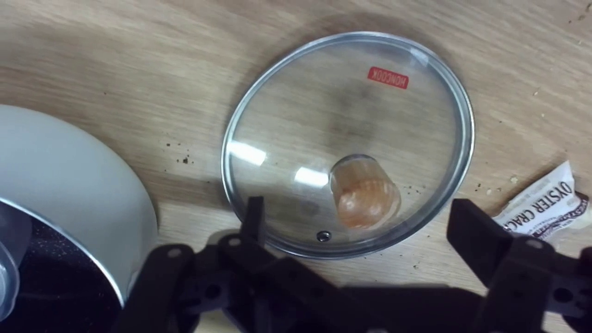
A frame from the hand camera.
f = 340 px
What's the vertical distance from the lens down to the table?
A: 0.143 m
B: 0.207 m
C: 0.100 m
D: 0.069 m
B
